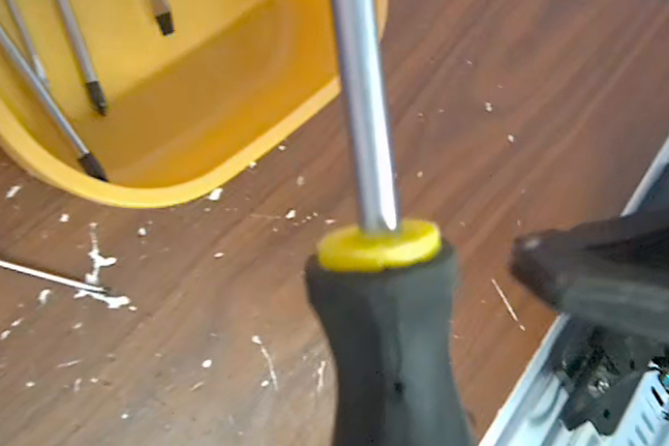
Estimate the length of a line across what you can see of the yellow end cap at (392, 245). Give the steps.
Real span ~ 1.4 cm
Opposite edges: (316, 254), (440, 240)
Apparent span = sqrt((440 - 316)**2 + (254 - 240)**2) = 125 px
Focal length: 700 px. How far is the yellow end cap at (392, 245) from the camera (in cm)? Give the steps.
Distance = focal length * real span / apparent span = 700 * 1.4 / 125 = 7.8 cm
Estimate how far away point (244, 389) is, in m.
0.31
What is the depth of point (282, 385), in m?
0.32
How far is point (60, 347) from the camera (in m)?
0.26
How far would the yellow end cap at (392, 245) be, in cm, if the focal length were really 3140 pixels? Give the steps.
Distance = focal length * real span / apparent span = 3140 * 1.4 / 125 = 35.2 cm
